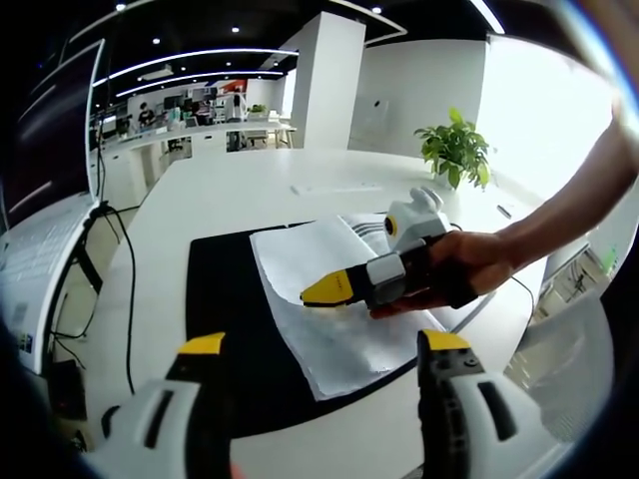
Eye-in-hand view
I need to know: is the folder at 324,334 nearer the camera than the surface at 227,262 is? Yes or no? Yes.
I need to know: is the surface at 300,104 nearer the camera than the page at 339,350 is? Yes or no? No.
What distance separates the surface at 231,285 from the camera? 26cm.
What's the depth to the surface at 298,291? 27cm.
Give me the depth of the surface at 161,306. 21cm.
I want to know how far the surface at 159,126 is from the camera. 324cm.
